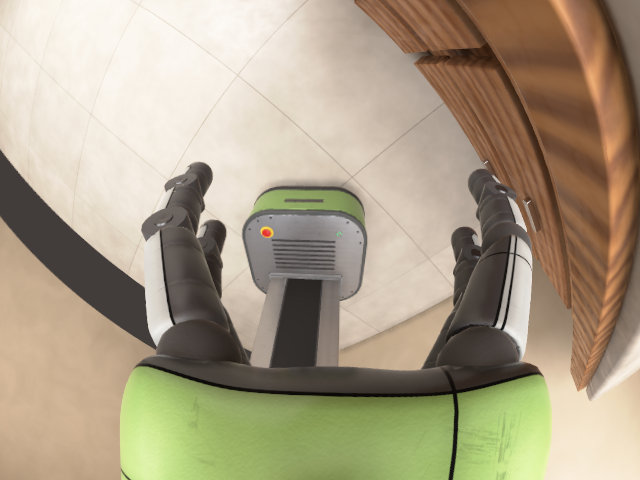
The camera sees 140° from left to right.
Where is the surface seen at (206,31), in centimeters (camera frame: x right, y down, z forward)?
(-41.4, -76.1, 68.2)

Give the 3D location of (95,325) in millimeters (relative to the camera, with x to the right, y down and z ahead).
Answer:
(-2355, 897, 1939)

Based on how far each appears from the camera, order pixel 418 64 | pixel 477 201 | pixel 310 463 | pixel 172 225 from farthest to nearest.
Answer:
pixel 418 64 → pixel 477 201 → pixel 172 225 → pixel 310 463

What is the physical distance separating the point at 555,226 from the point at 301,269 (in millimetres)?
855

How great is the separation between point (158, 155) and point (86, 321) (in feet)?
7.459

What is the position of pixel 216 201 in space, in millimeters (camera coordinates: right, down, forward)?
(-478, -178, 1142)

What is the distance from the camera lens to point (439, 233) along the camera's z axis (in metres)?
1.168

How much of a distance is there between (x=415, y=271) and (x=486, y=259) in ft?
4.449

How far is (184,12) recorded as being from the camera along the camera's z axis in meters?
0.622

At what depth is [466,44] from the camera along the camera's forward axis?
0.266 m

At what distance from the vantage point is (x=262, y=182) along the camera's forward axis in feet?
3.516

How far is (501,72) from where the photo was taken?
0.257 meters

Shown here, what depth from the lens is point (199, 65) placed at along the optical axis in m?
0.766

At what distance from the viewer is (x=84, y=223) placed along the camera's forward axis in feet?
4.225

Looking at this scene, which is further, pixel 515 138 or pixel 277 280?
pixel 277 280

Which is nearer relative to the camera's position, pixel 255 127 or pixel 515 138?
pixel 515 138

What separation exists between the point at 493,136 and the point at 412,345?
1.305 meters

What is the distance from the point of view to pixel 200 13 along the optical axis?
0.633 metres

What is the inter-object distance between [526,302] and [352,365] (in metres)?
1.857

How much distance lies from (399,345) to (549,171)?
1437 mm

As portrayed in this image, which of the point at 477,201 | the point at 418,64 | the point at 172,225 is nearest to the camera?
the point at 172,225

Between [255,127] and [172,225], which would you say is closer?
[172,225]

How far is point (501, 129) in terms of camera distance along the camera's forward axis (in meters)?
0.399
